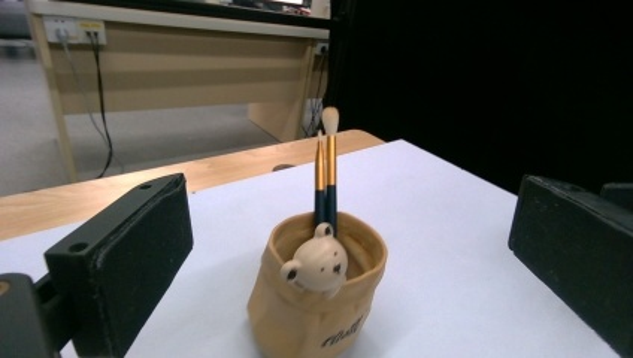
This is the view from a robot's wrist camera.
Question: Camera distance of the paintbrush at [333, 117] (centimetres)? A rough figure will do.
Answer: 24 cm

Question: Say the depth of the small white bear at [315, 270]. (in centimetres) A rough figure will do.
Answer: 15 cm

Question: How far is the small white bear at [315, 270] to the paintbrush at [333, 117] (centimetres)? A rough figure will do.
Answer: 12 cm

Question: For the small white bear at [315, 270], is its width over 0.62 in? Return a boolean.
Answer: True

